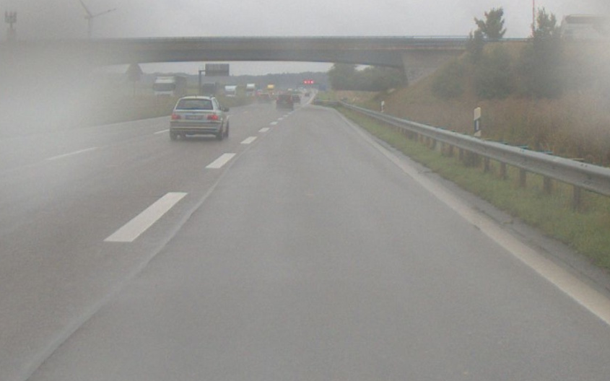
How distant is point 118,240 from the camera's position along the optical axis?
12.3 m

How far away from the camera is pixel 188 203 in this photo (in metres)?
16.1

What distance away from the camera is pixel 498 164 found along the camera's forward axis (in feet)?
77.8

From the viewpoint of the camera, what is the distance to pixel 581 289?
9597mm

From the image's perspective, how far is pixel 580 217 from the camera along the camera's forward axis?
14445 millimetres

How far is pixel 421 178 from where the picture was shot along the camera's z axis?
23475 millimetres

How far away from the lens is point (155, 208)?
15605 mm

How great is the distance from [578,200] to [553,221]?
1800 mm

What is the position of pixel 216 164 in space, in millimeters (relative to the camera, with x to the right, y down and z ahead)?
(-1966, -565, 25955)

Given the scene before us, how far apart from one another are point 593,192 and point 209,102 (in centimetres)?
2241

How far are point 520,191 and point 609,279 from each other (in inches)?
320

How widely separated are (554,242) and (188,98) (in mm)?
25499

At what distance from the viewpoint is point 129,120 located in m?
63.4

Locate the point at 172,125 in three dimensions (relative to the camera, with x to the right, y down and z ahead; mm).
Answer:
(-4164, -1942, 36778)

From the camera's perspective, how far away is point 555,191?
1747 cm

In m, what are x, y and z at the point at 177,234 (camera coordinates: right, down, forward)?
(-1.41, 0.46, 12.98)

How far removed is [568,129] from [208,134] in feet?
38.9
